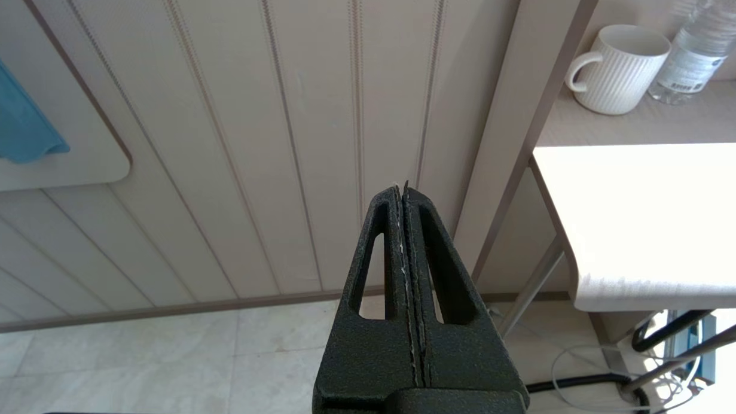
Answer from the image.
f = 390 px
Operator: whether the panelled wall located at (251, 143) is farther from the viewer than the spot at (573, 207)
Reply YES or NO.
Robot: YES
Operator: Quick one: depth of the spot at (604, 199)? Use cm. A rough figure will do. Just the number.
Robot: 47
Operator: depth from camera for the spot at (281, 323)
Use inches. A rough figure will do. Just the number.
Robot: 43
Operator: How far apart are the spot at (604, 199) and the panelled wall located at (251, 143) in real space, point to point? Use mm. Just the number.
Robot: 549
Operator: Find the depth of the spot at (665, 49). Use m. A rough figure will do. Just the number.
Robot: 0.52
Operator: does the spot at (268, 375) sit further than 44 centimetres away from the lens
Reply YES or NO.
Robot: YES
